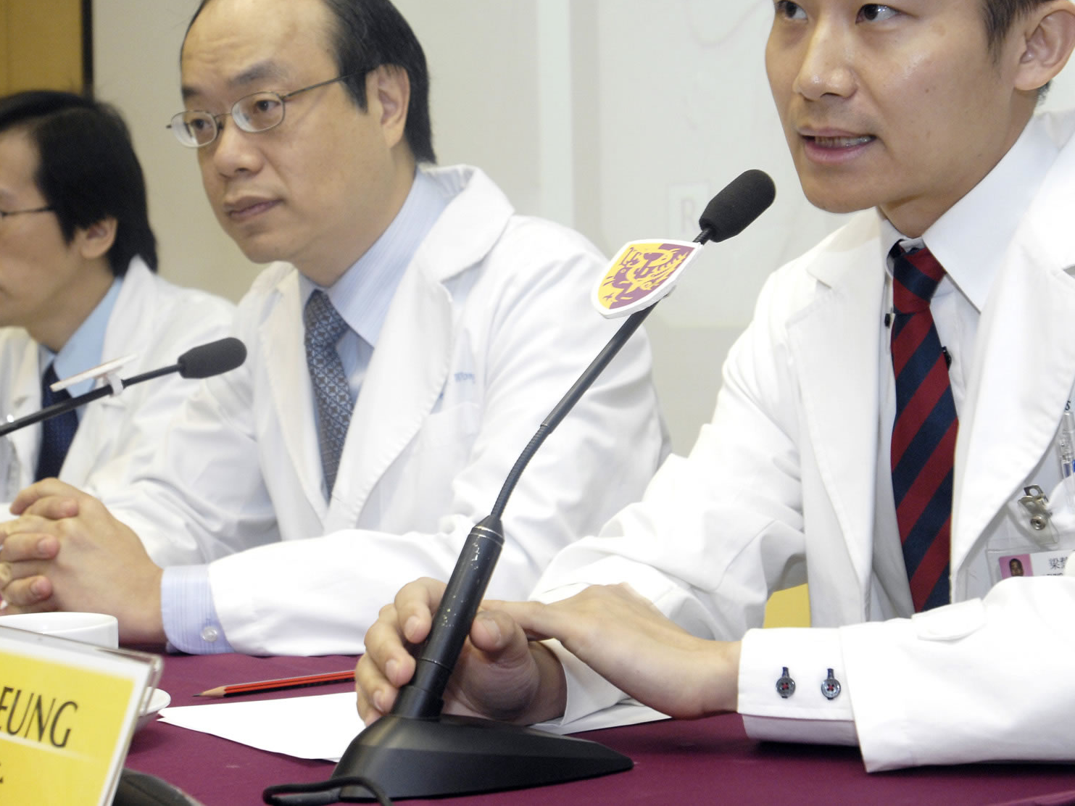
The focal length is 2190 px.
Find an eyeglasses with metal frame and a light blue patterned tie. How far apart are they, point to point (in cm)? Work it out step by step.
Eyeglasses with metal frame: at (241, 115), depth ≈ 178.1 cm
Light blue patterned tie: at (328, 383), depth ≈ 179.3 cm
Difference across the image ≈ 22.9 cm
Depth difference = 179.3 - 178.1 = 1.2 cm
Distance = sqrt(difference across the image^2 + depth difference^2) = sqrt(22.9^2 + 1.2^2) = 22.9 cm
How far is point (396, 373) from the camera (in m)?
1.731
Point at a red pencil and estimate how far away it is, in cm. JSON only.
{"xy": [280, 683], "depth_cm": 133.2}
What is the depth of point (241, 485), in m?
1.872
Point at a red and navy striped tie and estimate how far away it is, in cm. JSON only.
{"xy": [920, 430], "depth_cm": 140.9}
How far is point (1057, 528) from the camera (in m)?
1.319
